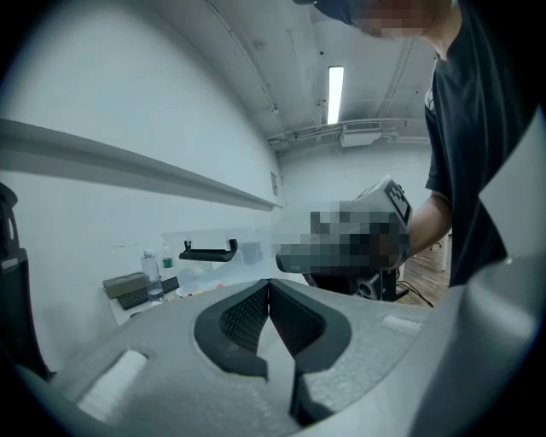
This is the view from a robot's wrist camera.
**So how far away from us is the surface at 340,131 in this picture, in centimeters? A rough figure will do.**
265 centimeters

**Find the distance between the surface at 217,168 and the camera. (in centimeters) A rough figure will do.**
118 centimeters

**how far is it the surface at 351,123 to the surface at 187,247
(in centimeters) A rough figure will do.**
363 centimeters

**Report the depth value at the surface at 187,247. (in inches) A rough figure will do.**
12 inches

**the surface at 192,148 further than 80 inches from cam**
nope

